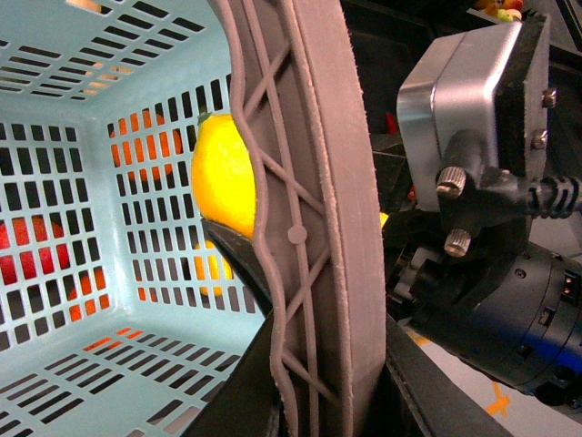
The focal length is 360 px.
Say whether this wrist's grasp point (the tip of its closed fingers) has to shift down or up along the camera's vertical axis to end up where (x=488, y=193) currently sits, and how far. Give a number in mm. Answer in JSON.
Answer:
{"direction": "up", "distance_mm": 29}

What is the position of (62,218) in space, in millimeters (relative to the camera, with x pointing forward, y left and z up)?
(305, 193, 3)

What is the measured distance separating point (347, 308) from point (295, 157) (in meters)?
0.030

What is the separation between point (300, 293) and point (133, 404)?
0.223 meters

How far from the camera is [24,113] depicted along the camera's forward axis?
0.940 ft

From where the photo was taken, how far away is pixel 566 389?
14.2 cm

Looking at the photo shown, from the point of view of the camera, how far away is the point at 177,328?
318 millimetres

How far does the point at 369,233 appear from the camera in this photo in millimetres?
70

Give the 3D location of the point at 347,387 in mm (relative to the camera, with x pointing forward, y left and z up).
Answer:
(66, -11, -30)

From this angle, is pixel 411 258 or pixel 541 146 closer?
pixel 541 146

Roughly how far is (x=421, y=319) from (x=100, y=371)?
243 mm

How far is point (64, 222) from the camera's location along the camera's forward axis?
1.005 feet

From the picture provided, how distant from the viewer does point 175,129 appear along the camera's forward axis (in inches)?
11.44

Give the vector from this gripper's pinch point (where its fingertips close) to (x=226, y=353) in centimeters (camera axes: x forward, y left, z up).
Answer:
(17.9, 5.8, -8.1)

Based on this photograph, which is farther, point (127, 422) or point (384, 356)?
point (127, 422)

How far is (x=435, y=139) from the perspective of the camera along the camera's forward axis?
11.0cm

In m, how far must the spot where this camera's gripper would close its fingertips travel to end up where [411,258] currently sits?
0.061

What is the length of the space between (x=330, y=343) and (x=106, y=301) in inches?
12.61

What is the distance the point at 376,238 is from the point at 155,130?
0.902 ft

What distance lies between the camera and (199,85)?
27.6 cm

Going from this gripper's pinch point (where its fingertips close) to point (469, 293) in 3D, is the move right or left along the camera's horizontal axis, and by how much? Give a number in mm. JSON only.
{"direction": "right", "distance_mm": 58}

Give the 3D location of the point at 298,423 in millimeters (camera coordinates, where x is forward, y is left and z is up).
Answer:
(69, -2, -38)

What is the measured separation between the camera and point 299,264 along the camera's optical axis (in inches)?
2.78

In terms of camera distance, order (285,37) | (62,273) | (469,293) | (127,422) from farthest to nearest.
1. (62,273)
2. (127,422)
3. (469,293)
4. (285,37)

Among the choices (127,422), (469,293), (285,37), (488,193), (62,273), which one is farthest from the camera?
(62,273)

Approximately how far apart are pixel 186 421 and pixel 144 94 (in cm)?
24.6

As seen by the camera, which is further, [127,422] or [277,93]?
[127,422]
